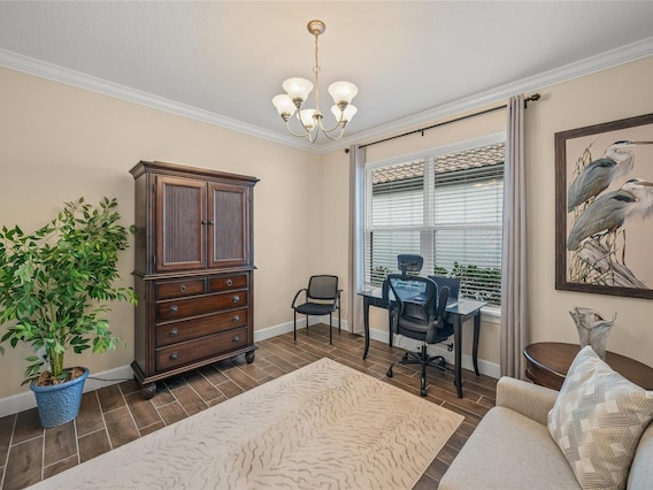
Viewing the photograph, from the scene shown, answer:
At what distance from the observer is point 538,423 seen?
139 centimetres

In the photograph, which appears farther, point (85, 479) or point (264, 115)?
point (264, 115)

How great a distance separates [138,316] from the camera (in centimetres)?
282

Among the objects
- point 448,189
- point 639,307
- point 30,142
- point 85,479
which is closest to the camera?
point 85,479

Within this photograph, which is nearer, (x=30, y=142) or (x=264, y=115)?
(x=30, y=142)

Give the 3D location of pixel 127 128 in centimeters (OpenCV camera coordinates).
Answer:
(-199, -117, 294)

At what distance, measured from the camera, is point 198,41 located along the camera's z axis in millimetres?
2182

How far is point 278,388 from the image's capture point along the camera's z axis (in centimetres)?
270

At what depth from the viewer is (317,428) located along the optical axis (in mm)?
2110

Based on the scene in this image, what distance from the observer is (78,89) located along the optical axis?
2685mm

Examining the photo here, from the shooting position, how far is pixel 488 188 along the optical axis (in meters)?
2.94

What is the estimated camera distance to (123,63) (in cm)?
248

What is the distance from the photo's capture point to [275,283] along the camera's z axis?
13.6 ft

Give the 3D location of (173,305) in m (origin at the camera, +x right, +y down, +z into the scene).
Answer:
(-1.42, 0.56, 2.71)

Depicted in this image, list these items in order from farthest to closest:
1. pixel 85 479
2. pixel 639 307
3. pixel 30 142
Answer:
pixel 30 142
pixel 639 307
pixel 85 479

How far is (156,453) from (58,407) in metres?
0.96

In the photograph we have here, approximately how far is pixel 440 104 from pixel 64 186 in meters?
3.77

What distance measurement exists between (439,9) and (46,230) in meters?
3.20

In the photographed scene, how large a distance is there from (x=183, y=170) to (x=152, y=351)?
167cm

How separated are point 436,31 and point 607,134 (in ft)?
5.32

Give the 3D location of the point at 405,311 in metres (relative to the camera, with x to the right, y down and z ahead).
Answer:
(0.79, 0.66, 2.78)

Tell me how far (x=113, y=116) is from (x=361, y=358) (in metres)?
3.62

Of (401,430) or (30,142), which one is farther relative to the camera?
(30,142)
